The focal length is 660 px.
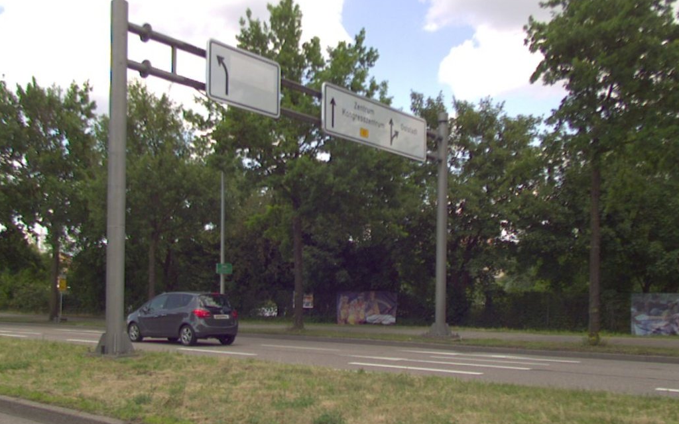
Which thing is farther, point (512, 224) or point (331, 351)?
point (512, 224)

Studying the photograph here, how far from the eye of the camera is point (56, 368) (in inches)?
409

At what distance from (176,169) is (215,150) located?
3549mm

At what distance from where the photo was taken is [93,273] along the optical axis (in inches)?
1688

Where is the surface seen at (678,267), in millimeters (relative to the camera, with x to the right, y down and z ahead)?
(12870, 2116, 26029)

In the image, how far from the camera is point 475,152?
31.6 m

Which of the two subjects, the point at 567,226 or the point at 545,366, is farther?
the point at 567,226

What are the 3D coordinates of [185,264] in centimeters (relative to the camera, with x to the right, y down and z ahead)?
(-931, 308, 3928)

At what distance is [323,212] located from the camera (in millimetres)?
22206

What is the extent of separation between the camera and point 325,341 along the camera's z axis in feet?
72.9

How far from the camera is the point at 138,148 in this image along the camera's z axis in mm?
32566

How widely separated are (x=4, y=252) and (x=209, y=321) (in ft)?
97.0

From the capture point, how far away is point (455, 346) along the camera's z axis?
19422 millimetres

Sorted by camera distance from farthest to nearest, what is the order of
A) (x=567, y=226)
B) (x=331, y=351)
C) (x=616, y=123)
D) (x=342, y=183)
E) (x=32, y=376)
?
(x=567, y=226) → (x=342, y=183) → (x=331, y=351) → (x=616, y=123) → (x=32, y=376)

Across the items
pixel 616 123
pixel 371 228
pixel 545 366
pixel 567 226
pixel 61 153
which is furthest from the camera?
pixel 61 153

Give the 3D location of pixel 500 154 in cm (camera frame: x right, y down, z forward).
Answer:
(708, -241, 3031)

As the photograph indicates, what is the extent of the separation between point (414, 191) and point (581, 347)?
914 centimetres

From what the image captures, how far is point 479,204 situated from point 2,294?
39.9m

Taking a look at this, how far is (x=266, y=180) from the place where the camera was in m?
22.8

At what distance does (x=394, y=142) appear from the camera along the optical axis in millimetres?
19540

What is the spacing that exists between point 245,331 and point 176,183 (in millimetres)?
12763

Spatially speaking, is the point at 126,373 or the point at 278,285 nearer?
the point at 126,373

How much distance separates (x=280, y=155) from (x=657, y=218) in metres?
15.3
